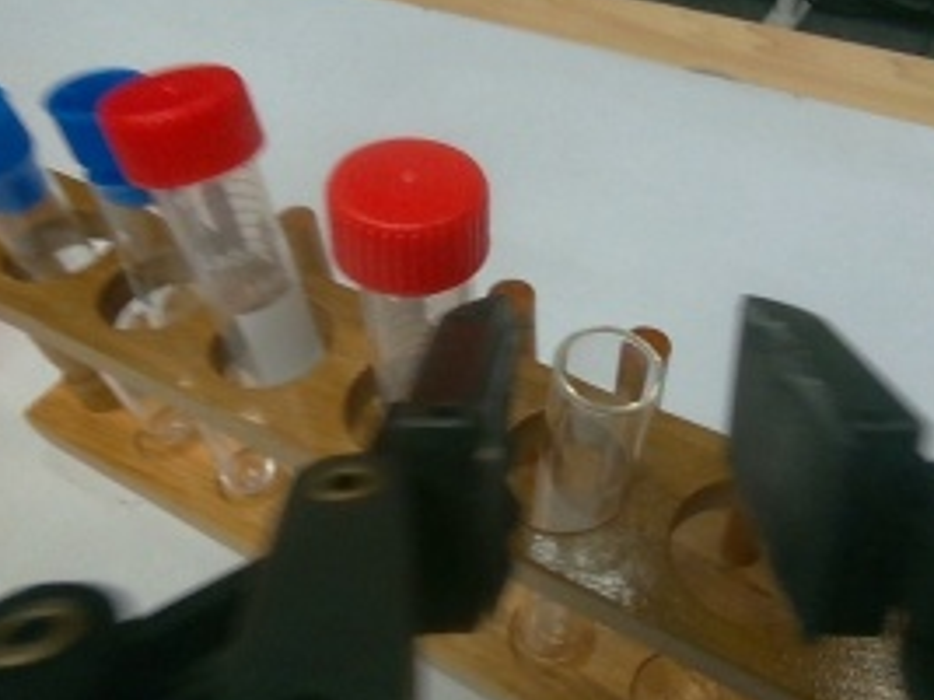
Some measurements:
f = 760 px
[request] Can I get the width of the red cap at <407, 187> (mm)? Format: JSON
[reply] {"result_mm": 19}
[request] What's the depth to the wooden rack (mm)? Format: JSON
[reply] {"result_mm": 111}
